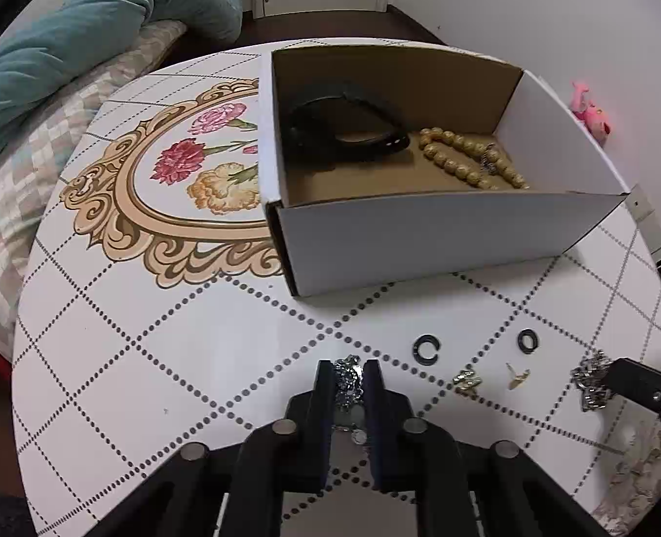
Is point 342,110 nearer than 30 cm to the camera or not?

Yep.

whats closer to the camera point 392,527 or point 456,80

Point 392,527.

How far away does point 288,423 sit from the point where this was shot? I need it in centimeters.

~7.7 cm.

If you stretched a string from point 456,80 straight to point 150,212, how long would it be? I need it in centimeters.

~21.7 cm.

What's the depth of point 309,77 in this frame? I need it in centimeters.

~14.6 cm.

Camera distance of point 150,212? I need it in centimeters.

~16.7 cm.

What's the camera's distance to point 134,169? I need it in centimeters.

~18.6 cm.

